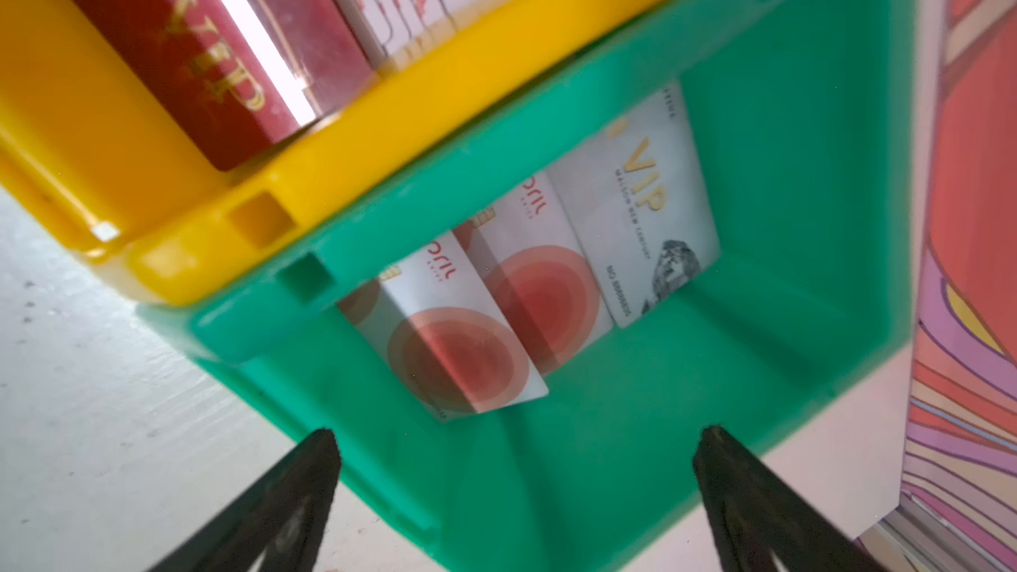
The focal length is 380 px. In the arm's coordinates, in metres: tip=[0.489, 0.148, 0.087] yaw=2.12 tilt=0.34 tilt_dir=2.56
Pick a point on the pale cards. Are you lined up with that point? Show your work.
Pale cards: pixel (462, 341)
Going straight down, the gripper lands at: (474, 338)
Gap right in the image ~ -0.004 m
Gap up in the image ~ -0.001 m
Image right, in the arm's axes = (cos(yaw), sin(yaw)) = (cos(2.12), sin(2.12)) = (-0.522, 0.853)
Image up, in the arm's axes = (-sin(yaw), cos(yaw)) = (-0.853, -0.522)
Move = gap right * image right + gap up * image up = -0.004 * (-0.522, 0.853) + (-0.001) * (-0.853, -0.522) = (0.003, -0.003) m
New position = tip + move = (0.489, 0.148) + (0.003, -0.003) = (0.492, 0.145) m
Length of the move = sqrt(0.003**2 + (-0.003)**2) = 0.004 m
Lined up (within 0.02 m)? 0.004 < 0.02, so yes
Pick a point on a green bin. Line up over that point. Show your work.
Green bin: pixel (583, 452)
Going straight down, the gripper lands at: (474, 338)
Gap right in the image ~ 0.031 m
Gap up in the image ~ -0.032 m
Image right, in the arm's axes = (cos(yaw), sin(yaw)) = (cos(2.12), sin(2.12)) = (-0.522, 0.853)
Image up, in the arm's axes = (-sin(yaw), cos(yaw)) = (-0.853, -0.522)
Move = gap right * image right + gap up * image up = 0.031 * (-0.522, 0.853) + (-0.032) * (-0.853, -0.522) = (0.011, 0.043) m
New position = tip + move = (0.489, 0.148) + (0.011, 0.043) = (0.500, 0.191) m
Length of the move = sqrt(0.011**2 + 0.043**2) = 0.044 m
Already lined up (within 0.02 m)? 0.044 >= 0.02, so no
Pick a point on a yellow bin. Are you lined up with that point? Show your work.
Yellow bin: pixel (409, 119)
Going straight down, the gripper lands at: (474, 338)
Gap right in the image ~ -0.019 m
Gap up in the image ~ 0.075 m
Image right, in the arm's axes = (cos(yaw), sin(yaw)) = (cos(2.12), sin(2.12)) = (-0.522, 0.853)
Image up, in the arm's axes = (-sin(yaw), cos(yaw)) = (-0.853, -0.522)
Move = gap right * image right + gap up * image up = -0.019 * (-0.522, 0.853) + 0.075 * (-0.853, -0.522) = (-0.054, -0.055) m
New position = tip + move = (0.489, 0.148) + (-0.054, -0.055) = (0.435, 0.093) m
Length of the move = sqrt((-0.054)**2 + (-0.055)**2) = 0.077 m
Lined up (within 0.02 m)? 0.077 >= 0.02, so no
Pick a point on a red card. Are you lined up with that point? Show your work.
Red card: pixel (193, 56)
Going straight down, the gripper lands at: (474, 338)
Gap right in the image ~ -0.066 m
Gap up in the image ~ 0.087 m
Image right, in the arm's axes = (cos(yaw), sin(yaw)) = (cos(2.12), sin(2.12)) = (-0.522, 0.853)
Image up, in the arm's axes = (-sin(yaw), cos(yaw)) = (-0.853, -0.522)
Move = gap right * image right + gap up * image up = -0.066 * (-0.522, 0.853) + 0.087 * (-0.853, -0.522) = (-0.040, -0.102) m
New position = tip + move = (0.489, 0.148) + (-0.040, -0.102) = (0.449, 0.046) m
Length of the move = sqrt((-0.040)**2 + (-0.102)**2) = 0.110 m
Lined up (within 0.02 m)? 0.110 >= 0.02, so no
